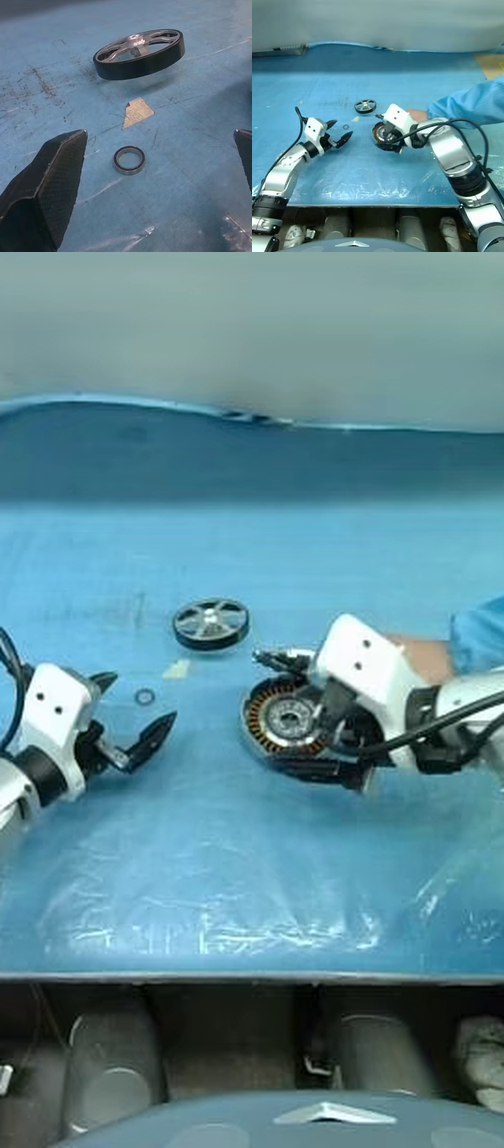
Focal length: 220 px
**Tell me the distance between the surface at x=11, y=41 and the tan scrap @ x=138, y=112. (in millimetres) Return JSON.**
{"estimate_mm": 217}

**The surface at x=72, y=170 and the tan scrap @ x=138, y=112: which is further from the camera? Return JSON.**
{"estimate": "tan scrap @ x=138, y=112"}

**In three-dimensional space, how far apart are the surface at x=212, y=54 and the surface at x=94, y=127 in millimetres? Return JSON.**
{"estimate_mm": 160}

